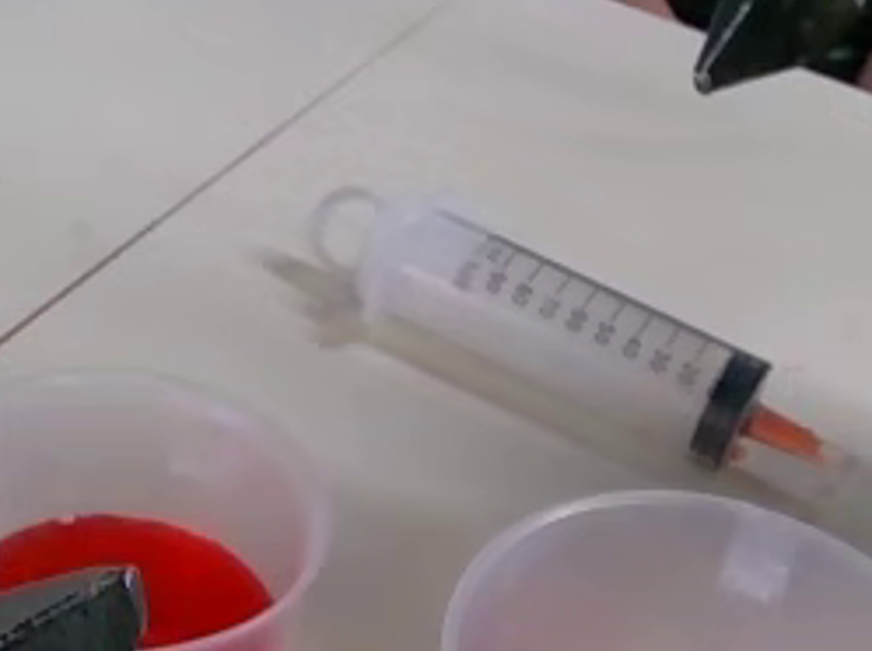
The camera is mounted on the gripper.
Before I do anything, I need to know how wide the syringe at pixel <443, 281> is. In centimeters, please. 4.1 centimeters.
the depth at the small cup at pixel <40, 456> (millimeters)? 267 millimeters.
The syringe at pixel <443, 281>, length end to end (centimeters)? 19.5 centimeters.
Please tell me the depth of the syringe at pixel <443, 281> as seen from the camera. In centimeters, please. 42.9 centimeters.
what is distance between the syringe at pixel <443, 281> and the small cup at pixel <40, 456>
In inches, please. 7.4 inches.
